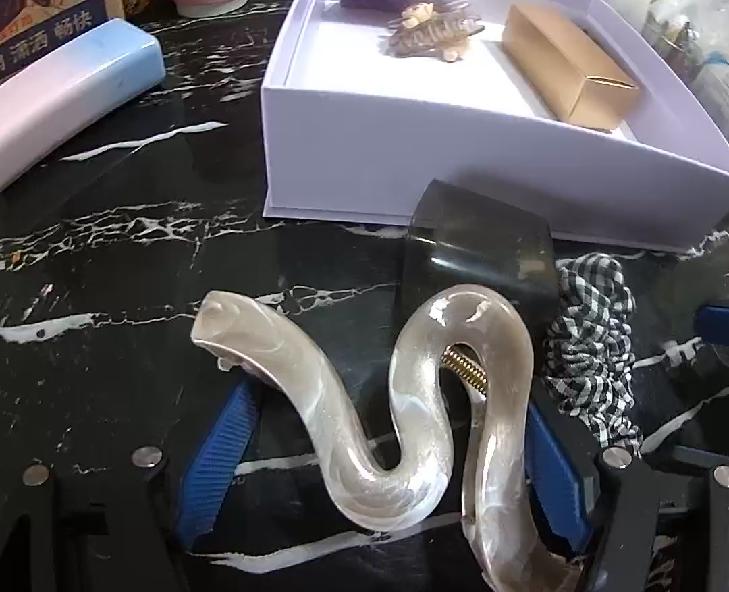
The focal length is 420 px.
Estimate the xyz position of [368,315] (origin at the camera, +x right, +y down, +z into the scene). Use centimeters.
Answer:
(0.1, 0.7, 14.2)

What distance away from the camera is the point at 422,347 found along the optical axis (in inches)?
3.87

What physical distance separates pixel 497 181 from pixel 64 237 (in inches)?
7.01

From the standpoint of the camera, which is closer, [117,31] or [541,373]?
[541,373]

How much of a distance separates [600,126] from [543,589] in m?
0.239

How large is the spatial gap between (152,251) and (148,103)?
10.4cm

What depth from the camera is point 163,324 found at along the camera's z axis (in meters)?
0.132

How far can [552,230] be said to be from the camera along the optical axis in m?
0.163

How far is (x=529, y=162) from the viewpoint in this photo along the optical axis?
0.427ft

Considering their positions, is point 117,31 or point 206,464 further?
point 117,31

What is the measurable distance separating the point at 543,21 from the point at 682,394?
0.233 m

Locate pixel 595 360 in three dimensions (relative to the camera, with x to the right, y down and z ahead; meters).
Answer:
(0.072, 0.021, 0.114)

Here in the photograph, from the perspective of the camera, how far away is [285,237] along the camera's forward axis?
0.154 metres

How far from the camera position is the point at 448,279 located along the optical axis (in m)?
0.111

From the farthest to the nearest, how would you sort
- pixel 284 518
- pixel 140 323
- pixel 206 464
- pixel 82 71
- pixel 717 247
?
pixel 717 247 → pixel 82 71 → pixel 140 323 → pixel 284 518 → pixel 206 464

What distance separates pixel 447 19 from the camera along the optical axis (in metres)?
0.206

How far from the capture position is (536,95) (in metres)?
0.220

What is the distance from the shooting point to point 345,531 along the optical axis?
0.108 m

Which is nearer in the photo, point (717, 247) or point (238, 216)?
point (238, 216)

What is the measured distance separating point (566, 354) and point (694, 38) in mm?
322

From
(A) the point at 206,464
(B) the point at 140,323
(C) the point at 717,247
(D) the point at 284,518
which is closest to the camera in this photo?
(A) the point at 206,464

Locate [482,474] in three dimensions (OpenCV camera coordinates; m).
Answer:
(0.027, 0.041, 0.087)

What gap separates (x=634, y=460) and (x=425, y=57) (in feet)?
0.797
